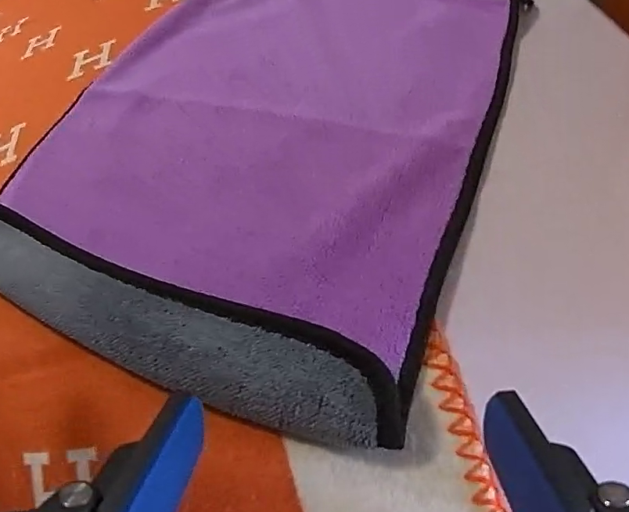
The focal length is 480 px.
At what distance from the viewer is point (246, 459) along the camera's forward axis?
0.17m

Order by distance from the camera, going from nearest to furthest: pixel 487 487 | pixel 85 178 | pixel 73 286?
pixel 487 487 < pixel 73 286 < pixel 85 178

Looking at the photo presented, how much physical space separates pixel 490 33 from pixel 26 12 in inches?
21.90

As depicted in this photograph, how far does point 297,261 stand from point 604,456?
0.517 feet

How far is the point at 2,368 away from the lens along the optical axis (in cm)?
21.1

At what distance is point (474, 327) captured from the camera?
19.2 cm

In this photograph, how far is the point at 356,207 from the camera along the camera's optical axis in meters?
0.23

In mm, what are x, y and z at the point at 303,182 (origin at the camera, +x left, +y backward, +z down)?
(6, -241, -38)

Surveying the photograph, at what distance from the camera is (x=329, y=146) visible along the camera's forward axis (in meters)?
0.25

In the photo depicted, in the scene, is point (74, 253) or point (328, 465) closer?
point (328, 465)

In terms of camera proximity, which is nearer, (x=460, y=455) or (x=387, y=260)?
(x=460, y=455)

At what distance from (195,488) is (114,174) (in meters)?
0.18

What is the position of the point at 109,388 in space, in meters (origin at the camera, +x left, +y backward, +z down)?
(0.094, -0.198, 0.059)

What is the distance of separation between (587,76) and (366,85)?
0.512 feet

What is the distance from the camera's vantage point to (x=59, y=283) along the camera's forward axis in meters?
0.21

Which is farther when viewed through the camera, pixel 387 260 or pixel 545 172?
pixel 545 172

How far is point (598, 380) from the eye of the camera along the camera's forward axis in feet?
0.56

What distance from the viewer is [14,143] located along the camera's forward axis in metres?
0.32

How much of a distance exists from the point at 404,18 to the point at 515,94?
106 millimetres

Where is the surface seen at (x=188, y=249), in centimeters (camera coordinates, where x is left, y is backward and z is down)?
(6.1, -22.8, -0.3)

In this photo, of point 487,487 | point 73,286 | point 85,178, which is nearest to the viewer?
point 487,487

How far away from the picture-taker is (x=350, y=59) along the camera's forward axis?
0.29 metres
